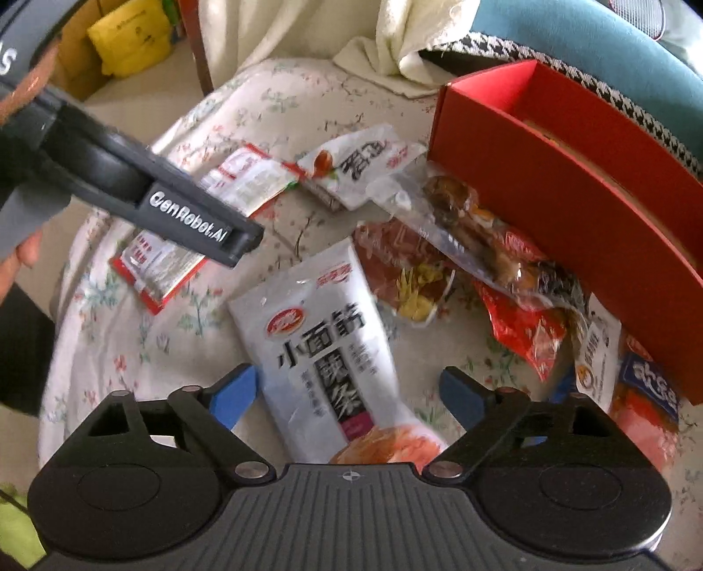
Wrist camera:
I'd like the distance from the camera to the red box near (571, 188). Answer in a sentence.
The z-distance from the camera to the red box near (571, 188) is 0.141 metres.
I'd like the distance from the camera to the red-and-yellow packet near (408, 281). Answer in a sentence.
The z-distance from the camera to the red-and-yellow packet near (408, 281) is 0.165 metres.
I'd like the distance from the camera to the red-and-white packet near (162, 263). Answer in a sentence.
The z-distance from the camera to the red-and-white packet near (162, 263) is 0.180 metres.
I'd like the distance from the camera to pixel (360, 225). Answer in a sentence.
The z-distance from the camera to pixel (360, 225) is 0.178 metres.
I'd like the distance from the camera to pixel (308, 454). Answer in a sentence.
The z-distance from the camera to pixel (308, 454) is 0.133 metres.
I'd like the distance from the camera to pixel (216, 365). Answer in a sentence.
The z-distance from the camera to pixel (216, 365) is 0.155 metres.
